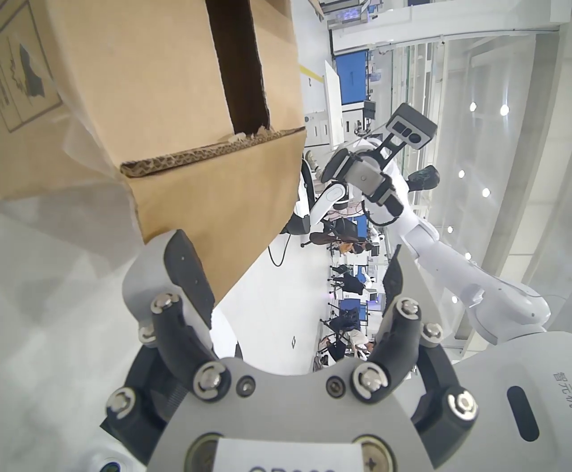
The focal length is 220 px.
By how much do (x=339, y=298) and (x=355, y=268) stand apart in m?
0.945

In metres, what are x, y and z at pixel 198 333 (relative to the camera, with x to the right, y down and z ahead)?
(-0.038, 0.039, 0.085)

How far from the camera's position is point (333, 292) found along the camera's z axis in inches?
230.77

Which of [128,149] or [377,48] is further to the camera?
[377,48]

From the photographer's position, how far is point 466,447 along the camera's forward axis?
25.2 cm

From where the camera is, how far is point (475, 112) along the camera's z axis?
5.457 m

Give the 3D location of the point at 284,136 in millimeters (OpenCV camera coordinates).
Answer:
(-8, -105, 224)

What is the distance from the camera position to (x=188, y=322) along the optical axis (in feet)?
0.268

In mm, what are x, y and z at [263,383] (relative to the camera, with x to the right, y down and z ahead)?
(-8, 43, 60)

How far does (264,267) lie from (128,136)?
211.1cm

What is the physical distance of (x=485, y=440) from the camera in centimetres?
24.5

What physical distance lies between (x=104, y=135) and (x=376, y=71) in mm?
7861

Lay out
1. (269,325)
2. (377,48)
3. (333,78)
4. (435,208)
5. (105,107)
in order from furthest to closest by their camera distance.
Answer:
(435,208), (377,48), (269,325), (333,78), (105,107)

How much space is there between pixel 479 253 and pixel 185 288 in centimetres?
854.4

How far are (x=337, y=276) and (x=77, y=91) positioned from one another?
20.103 ft

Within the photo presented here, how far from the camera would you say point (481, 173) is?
19.153ft

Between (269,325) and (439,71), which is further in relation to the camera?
(439,71)

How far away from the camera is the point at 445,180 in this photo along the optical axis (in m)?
6.399

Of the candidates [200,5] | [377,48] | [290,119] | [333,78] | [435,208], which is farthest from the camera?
[435,208]

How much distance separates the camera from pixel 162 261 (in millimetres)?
87

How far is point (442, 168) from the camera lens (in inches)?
249.95

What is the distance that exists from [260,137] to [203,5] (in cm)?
9.0

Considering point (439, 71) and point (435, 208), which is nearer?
point (439, 71)
